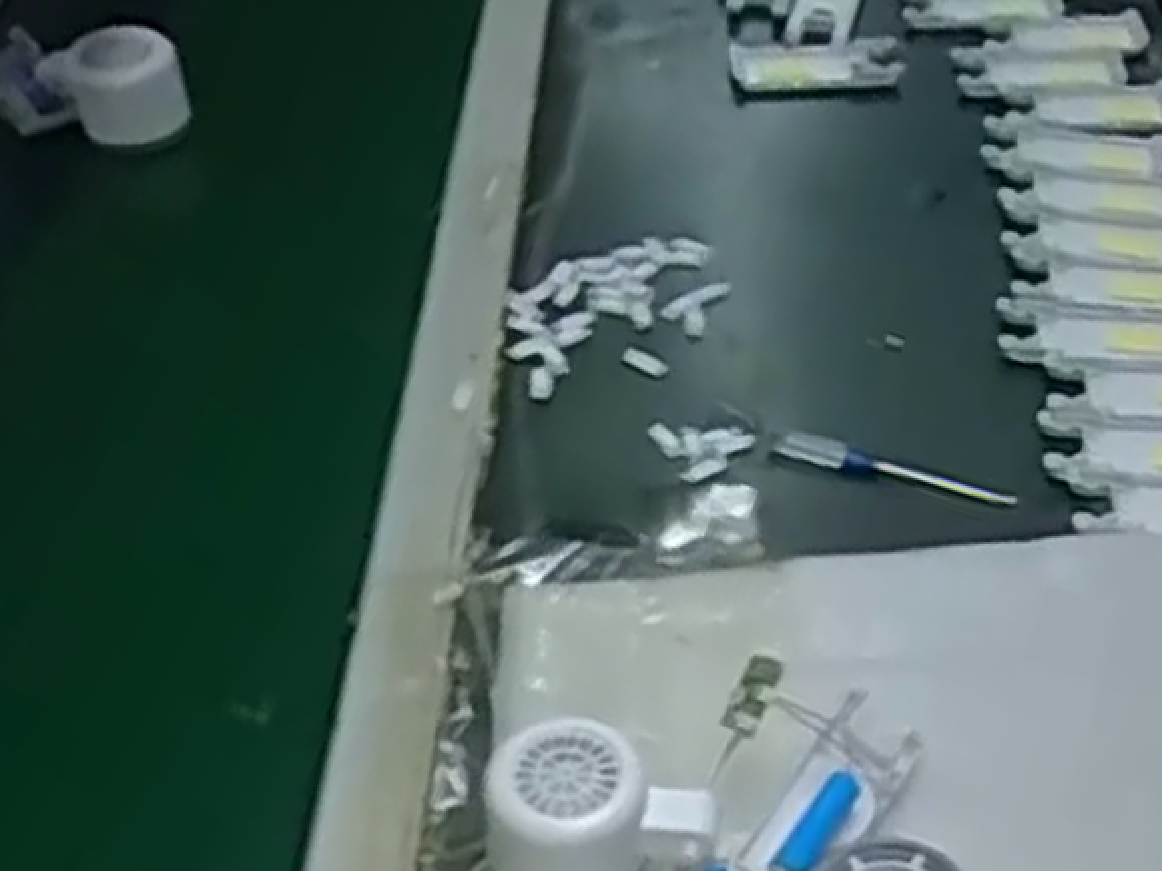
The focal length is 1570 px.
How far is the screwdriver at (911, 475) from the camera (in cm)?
76.0
